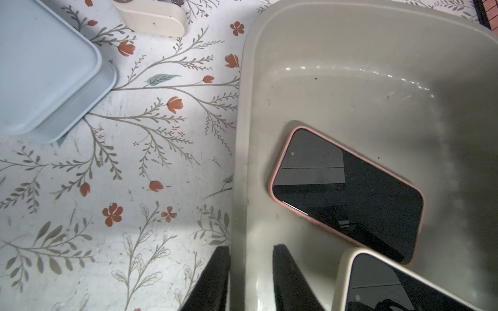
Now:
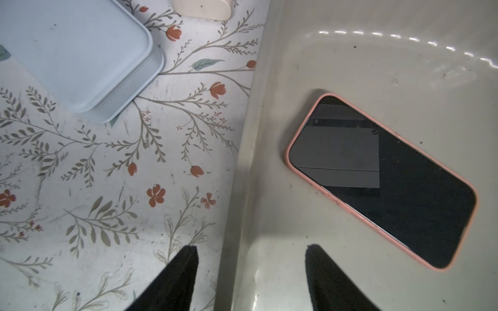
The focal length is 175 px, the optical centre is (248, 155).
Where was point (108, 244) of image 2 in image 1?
[59, 272]
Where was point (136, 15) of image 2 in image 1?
[83, 29]
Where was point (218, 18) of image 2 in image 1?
[172, 34]
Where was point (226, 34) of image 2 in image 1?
[181, 50]
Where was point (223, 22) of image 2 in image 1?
[178, 39]
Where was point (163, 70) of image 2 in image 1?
[117, 85]
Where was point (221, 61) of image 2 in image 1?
[177, 76]
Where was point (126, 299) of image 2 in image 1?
out of view
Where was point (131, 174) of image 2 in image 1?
[84, 195]
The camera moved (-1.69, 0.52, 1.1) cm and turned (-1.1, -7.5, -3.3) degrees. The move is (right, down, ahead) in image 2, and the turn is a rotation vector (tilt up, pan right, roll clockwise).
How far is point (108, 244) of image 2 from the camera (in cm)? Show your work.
Same point in image 1: (59, 272)
Lens distortion: small, but non-square pixels can throw off triangulation
Depth ~ 14.5 cm
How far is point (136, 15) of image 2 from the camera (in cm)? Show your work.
Same point in image 1: (83, 29)
Lens distortion: small, but non-square pixels can throw off triangulation
Depth ~ 17.9 cm
